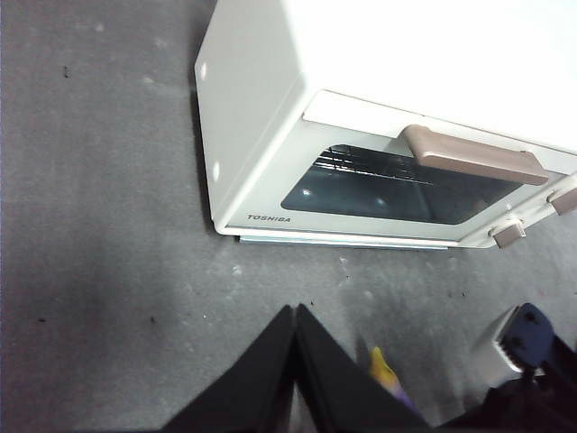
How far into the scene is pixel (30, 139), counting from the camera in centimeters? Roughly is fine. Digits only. 35
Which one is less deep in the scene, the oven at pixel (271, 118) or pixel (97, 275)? oven at pixel (271, 118)
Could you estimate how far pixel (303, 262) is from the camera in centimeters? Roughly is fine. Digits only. 42
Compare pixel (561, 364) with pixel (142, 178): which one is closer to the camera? pixel (561, 364)
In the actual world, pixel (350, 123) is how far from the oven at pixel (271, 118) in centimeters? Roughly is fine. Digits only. 5
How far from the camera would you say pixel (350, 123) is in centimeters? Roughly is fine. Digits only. 26
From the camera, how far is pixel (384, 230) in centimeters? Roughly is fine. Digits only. 42
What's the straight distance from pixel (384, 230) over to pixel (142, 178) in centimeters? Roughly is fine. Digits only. 24
